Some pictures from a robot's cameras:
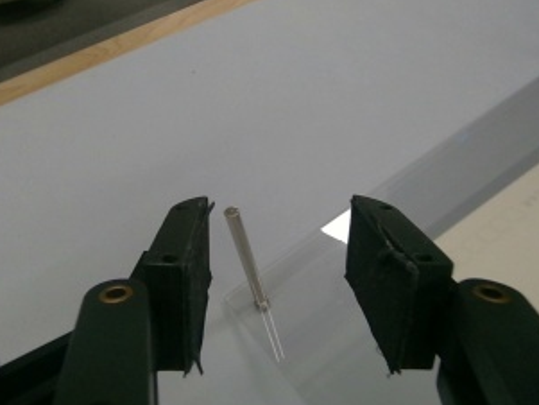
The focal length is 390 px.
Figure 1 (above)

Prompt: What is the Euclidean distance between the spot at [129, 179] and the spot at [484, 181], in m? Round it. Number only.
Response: 0.22

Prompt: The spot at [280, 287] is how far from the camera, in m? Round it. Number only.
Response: 0.21

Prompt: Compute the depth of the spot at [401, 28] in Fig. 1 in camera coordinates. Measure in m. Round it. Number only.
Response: 0.34

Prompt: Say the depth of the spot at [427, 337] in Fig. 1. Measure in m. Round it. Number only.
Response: 0.08

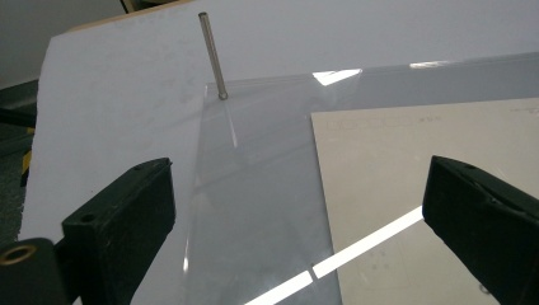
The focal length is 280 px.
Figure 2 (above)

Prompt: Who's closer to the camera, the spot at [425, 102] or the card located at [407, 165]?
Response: card located at [407, 165]

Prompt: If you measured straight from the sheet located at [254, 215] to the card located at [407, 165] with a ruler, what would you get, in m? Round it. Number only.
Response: 0.10

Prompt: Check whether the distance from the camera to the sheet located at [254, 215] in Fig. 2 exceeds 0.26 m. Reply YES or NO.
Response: NO

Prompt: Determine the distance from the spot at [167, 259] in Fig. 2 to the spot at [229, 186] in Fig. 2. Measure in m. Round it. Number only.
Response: 0.05

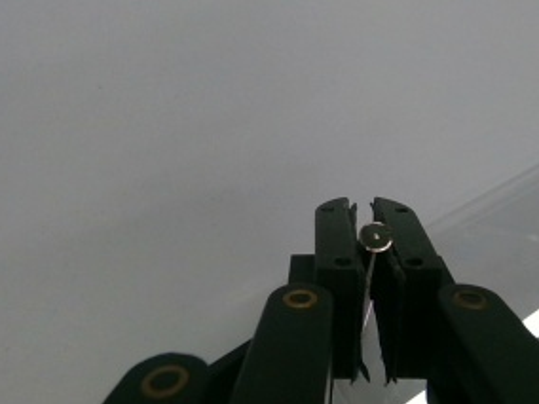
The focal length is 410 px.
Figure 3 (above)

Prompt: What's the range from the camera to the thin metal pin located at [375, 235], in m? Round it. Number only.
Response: 0.09

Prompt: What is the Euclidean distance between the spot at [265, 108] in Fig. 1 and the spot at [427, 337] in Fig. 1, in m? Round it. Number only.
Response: 0.23

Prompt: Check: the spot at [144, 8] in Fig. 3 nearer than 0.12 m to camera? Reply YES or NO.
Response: NO

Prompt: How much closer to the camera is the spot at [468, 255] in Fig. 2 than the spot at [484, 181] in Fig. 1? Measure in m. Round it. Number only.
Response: 0.17

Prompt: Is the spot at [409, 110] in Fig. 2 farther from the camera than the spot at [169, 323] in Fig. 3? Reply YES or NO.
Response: YES

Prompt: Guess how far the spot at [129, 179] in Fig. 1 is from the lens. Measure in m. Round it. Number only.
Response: 0.24

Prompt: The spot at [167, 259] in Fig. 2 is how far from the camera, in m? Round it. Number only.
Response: 0.15

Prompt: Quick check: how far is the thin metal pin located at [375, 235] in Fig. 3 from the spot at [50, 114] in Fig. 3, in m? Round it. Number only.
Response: 0.13

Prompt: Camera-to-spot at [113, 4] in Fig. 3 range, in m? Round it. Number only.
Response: 0.18

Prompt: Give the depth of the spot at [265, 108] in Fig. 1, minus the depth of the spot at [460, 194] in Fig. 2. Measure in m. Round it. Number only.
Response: 0.20

